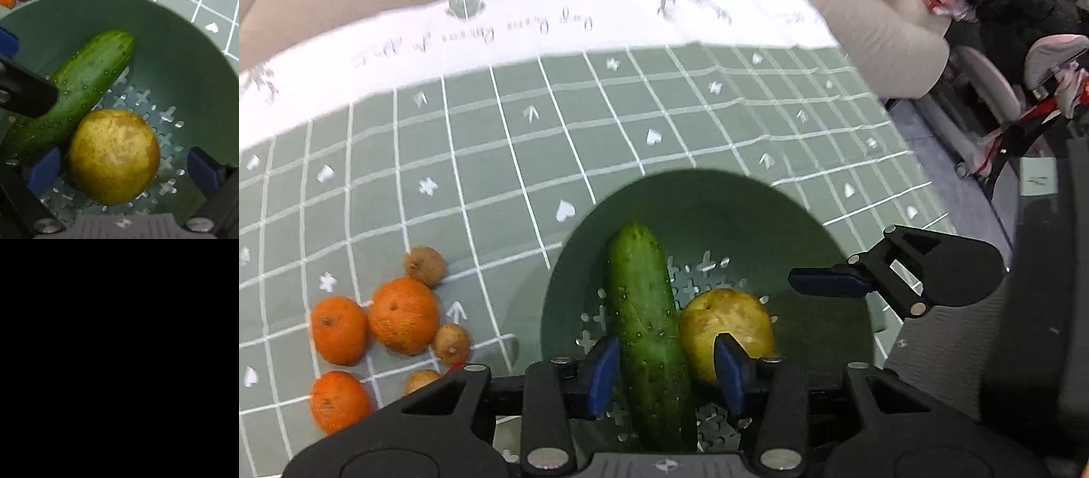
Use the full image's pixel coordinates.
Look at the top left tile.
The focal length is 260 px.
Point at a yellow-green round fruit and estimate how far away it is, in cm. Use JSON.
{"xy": [114, 156], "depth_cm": 13.6}
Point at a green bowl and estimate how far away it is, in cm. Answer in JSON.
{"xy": [197, 50], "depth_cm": 18.1}
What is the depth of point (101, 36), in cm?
19.4
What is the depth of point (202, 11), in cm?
28.6
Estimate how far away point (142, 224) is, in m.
0.057
